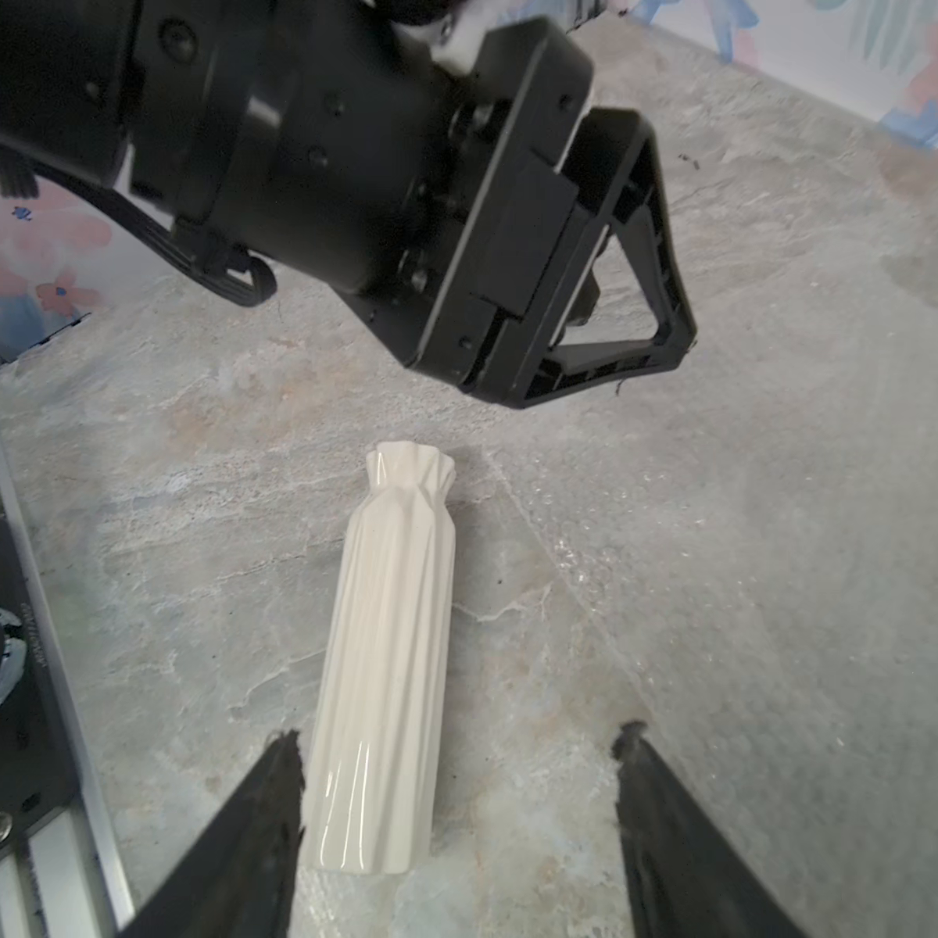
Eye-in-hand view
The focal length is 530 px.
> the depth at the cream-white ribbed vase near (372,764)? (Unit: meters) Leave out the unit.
0.232
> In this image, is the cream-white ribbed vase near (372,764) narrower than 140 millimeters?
yes
